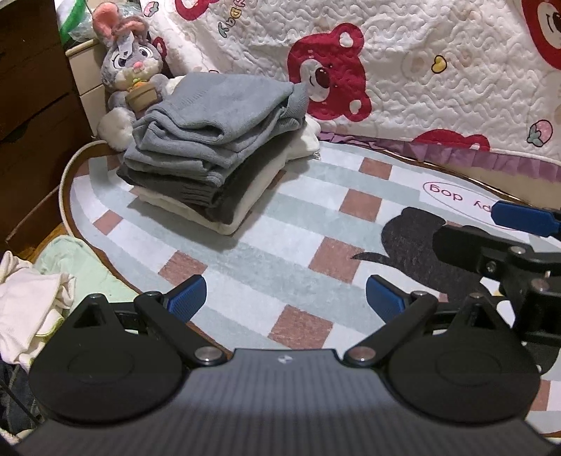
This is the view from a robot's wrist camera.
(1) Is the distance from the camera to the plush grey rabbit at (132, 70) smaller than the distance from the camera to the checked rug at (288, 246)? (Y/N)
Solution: N
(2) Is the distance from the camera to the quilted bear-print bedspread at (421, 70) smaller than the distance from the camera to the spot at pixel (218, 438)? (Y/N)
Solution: N
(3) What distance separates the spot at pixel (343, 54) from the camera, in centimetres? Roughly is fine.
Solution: Maybe 49 cm.
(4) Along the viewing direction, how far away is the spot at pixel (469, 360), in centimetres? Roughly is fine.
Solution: Roughly 5 cm from the viewpoint.
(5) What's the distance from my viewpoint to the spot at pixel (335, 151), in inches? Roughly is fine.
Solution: Roughly 24 in from the viewpoint.
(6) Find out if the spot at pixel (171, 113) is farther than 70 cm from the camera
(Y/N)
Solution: N
